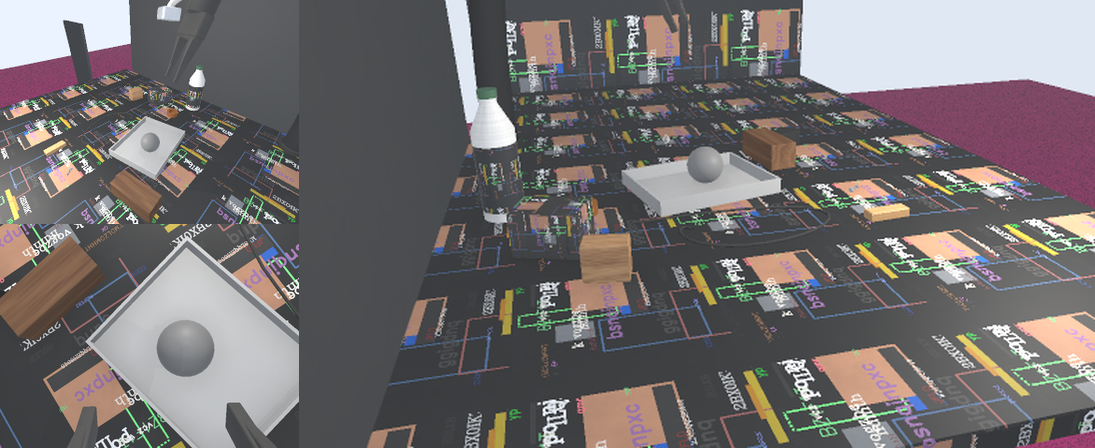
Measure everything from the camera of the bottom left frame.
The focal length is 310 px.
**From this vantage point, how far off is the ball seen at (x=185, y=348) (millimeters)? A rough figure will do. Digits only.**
337

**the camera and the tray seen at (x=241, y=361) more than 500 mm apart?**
No

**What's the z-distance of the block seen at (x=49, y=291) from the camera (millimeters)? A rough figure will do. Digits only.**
374

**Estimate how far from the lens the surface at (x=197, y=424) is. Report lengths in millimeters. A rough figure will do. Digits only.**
392

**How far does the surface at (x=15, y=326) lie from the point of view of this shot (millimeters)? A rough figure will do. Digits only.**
372

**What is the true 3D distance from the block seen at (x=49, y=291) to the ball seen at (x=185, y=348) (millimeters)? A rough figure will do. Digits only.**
176

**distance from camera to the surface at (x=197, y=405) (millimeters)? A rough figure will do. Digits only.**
394

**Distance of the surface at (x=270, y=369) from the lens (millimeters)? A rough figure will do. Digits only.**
394

